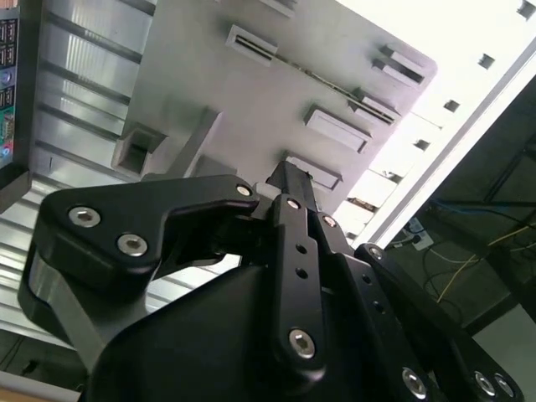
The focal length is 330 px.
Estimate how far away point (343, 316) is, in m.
0.088
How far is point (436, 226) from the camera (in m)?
1.302
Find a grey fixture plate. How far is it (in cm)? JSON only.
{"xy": [190, 73], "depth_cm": 27.2}
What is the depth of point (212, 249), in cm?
11.2
